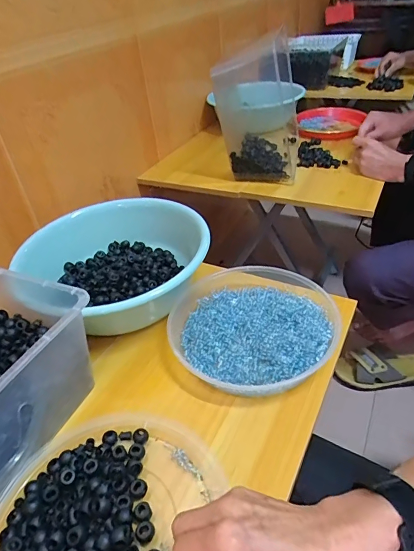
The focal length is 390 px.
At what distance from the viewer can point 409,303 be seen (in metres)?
0.842

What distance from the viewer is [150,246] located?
2.398 feet

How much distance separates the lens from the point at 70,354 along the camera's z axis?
1.473 ft

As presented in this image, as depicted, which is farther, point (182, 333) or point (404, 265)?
point (404, 265)

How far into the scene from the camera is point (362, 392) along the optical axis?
1000 millimetres

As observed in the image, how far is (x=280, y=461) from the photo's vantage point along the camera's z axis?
43.0 cm

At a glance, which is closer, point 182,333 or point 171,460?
point 171,460

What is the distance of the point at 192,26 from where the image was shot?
109.2 centimetres

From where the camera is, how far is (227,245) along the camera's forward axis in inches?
54.90

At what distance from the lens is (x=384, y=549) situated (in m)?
0.249

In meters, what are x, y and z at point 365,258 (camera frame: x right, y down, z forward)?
(0.320, -0.035, 0.782)

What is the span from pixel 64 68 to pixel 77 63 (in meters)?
0.038

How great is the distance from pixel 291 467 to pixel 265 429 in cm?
4.7

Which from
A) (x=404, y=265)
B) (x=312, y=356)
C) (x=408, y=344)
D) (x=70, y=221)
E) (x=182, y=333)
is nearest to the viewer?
(x=312, y=356)

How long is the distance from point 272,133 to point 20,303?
84.7 centimetres

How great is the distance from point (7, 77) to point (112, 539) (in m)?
0.690

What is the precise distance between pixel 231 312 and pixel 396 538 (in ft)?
1.122

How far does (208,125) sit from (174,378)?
0.877m

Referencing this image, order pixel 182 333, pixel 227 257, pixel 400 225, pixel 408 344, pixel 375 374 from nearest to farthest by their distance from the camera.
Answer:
pixel 182 333 < pixel 375 374 < pixel 408 344 < pixel 400 225 < pixel 227 257

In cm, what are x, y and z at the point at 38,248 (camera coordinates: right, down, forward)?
(-27.7, -4.5, 63.7)

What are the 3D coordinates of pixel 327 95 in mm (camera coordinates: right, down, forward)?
(430, -641, 1379)

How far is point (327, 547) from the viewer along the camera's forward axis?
246mm

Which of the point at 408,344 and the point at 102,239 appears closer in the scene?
the point at 102,239
